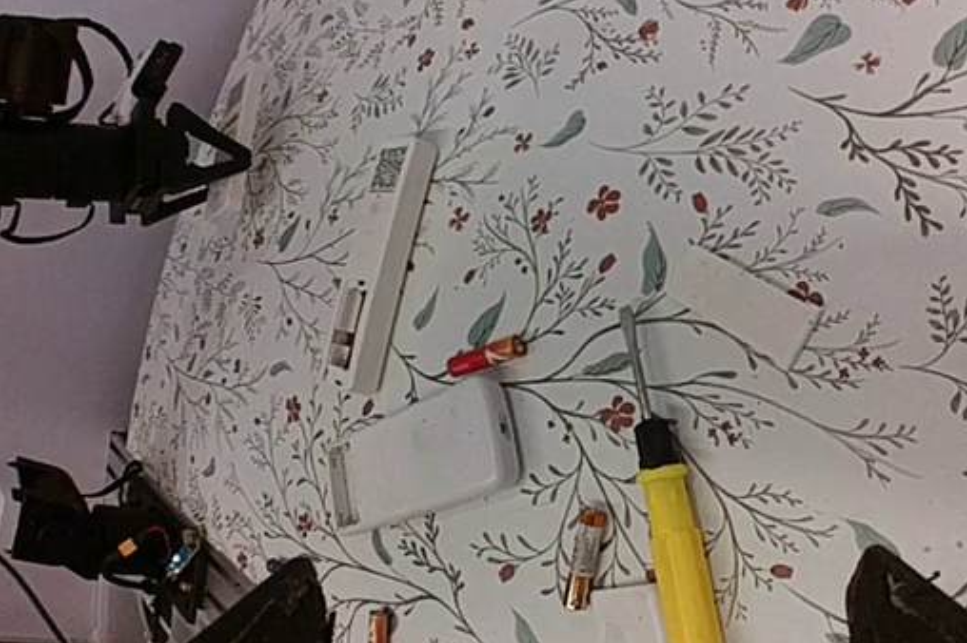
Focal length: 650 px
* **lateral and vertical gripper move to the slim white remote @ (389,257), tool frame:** left 10.5 centimeters / down 5.9 centimeters
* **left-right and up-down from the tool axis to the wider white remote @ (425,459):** left 7.3 centimeters / down 12.1 centimeters
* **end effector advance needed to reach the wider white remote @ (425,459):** 16.3 centimeters
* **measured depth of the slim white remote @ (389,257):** 35.0 centimeters
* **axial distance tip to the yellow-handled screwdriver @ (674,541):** 9.2 centimeters
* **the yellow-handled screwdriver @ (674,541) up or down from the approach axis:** down
